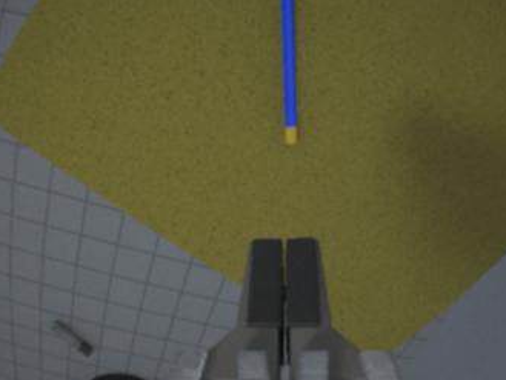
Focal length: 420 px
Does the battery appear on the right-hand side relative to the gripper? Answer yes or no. No.
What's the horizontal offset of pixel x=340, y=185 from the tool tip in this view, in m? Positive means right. 0.038
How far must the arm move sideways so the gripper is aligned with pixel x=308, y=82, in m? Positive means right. 0.013
